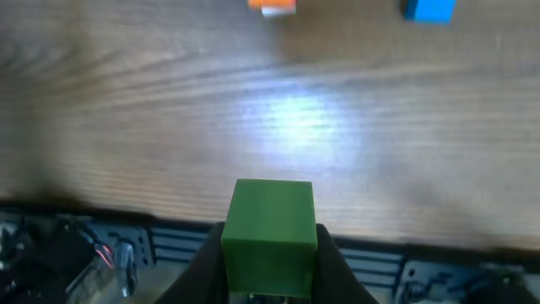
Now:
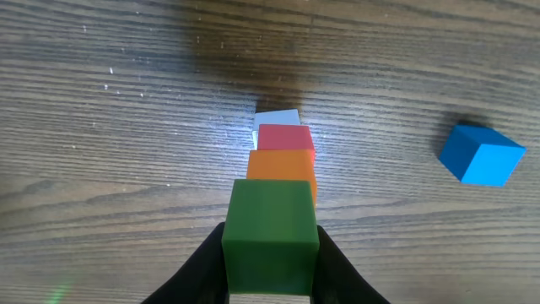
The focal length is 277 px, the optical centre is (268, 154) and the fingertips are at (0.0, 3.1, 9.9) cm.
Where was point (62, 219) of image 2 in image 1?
[124, 86]
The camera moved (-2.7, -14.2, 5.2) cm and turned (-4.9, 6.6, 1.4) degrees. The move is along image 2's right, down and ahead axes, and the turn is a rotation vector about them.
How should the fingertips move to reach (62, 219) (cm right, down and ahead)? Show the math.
Same point in image 1: (124, 86)
Lens distortion: small
Corrected for the turn = (124, 86) rotated by (4.9, -6.6, -1.4) degrees = (74, 59)
Parallax in y = 59 - 219 = -160 px
Pixels from centre = 59 - 154 = -95 px
Depth = (focal length * move down - pixels from centre * move ahead) / parallax = (277 * (-14.2) - (-95) * 5.2) / (-160) = (-3933.4 - (-494)) / (-160) = -3439.4 / (-160) = 21.5 cm
Right of the camera ≈ -16.2 cm
Down from the camera ≈ 5.1 cm
From the fingertips = (right, down, depth) - fingertips = (-16.2, 5.1, 21.5) - (0.0, 3.1, 9.9) = (-16.2, 2.0, 11.6) cm
Would closing now pinch that exact spot? no
